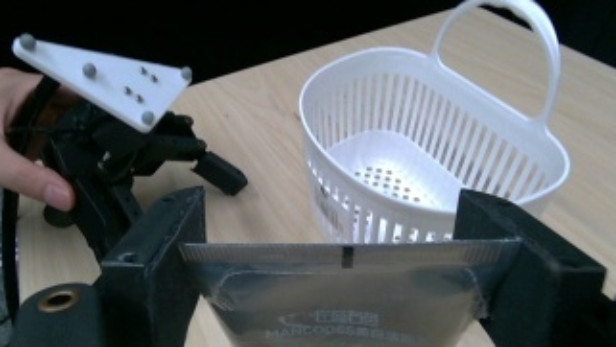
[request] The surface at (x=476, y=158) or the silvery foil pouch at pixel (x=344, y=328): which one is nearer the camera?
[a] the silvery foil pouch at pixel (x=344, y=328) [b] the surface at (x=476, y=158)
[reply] a
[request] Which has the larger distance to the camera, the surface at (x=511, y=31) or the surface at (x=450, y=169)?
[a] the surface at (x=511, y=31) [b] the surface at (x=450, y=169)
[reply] a
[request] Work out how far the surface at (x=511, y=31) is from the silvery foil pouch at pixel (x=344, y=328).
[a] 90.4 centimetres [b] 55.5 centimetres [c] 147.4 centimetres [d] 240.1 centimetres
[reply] b
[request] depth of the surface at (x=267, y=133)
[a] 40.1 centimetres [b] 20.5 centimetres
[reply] a
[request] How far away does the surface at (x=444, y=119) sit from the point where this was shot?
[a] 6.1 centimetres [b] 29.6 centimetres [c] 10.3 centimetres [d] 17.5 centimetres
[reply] b
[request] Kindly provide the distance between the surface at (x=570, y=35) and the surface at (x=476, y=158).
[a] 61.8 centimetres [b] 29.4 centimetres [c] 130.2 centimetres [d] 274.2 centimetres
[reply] c
